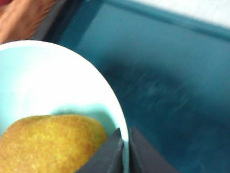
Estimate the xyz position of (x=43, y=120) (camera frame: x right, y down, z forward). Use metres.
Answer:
(-0.040, 0.019, 0.136)

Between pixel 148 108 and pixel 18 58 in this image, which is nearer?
pixel 18 58

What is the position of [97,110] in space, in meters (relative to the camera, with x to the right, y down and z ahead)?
(-0.011, 0.015, 0.152)

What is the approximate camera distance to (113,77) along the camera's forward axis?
0.236 meters

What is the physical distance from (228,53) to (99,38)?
5.04 inches

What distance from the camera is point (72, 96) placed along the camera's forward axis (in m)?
0.162

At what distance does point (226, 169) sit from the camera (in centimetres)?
18.9

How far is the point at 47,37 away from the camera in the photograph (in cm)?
27.0

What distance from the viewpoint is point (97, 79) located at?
0.372 ft

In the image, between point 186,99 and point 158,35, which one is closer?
point 186,99

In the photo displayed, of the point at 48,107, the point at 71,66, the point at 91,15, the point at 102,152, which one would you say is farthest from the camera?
the point at 91,15

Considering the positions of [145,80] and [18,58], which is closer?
[18,58]

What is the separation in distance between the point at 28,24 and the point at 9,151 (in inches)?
6.25

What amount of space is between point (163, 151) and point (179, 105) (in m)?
0.043

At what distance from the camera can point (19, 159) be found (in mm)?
125

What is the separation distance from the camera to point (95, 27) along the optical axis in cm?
25.9

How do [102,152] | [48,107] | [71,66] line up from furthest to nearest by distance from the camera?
[48,107]
[71,66]
[102,152]

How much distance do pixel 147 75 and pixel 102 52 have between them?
0.055m

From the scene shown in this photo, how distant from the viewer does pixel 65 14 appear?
0.273 metres

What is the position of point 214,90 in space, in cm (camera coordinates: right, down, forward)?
(8.8, 0.3, 20.9)

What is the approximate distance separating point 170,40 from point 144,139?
149mm

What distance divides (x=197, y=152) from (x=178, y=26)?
0.396 feet

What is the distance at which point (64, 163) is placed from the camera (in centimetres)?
12.0
